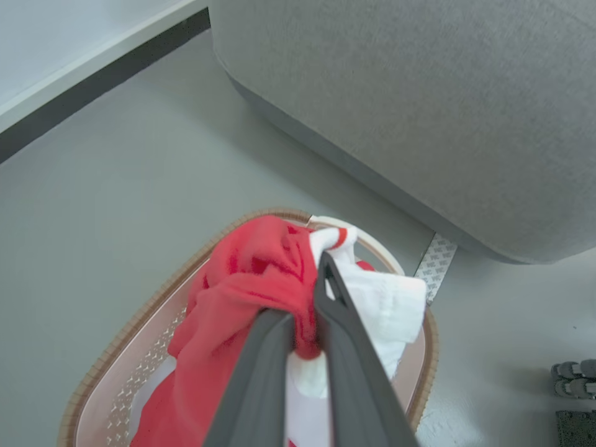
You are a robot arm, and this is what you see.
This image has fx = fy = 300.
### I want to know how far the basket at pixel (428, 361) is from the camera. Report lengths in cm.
26.0 cm

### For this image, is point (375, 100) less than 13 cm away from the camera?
no

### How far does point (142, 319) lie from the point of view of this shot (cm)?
25.6 cm

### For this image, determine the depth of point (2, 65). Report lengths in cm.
40.1 cm

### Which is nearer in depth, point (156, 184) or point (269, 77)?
point (269, 77)

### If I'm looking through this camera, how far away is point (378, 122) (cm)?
34.5 cm

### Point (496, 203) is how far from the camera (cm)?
32.6 cm

